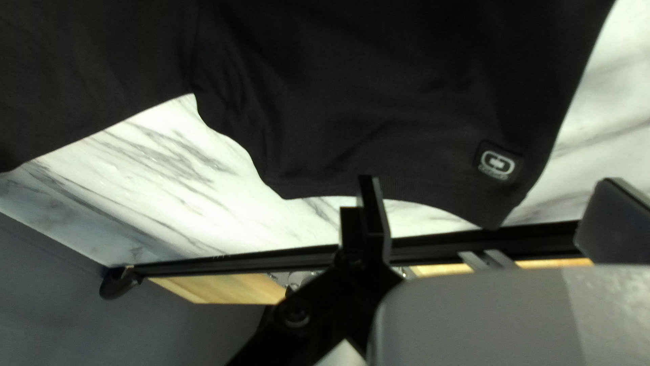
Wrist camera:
position of the small badge wrt camera, x forward, y right, z up, units inches?
7.4, 3.5, 0.6

